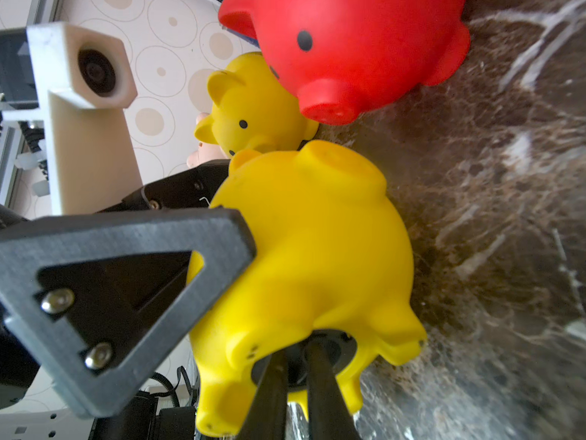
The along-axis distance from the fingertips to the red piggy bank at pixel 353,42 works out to 58 mm.
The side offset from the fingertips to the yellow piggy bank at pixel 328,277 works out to 10 mm to the right.
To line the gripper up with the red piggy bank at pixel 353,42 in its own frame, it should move 22 mm to the right and 99 mm up.
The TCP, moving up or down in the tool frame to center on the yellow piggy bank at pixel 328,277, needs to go 31 mm up.
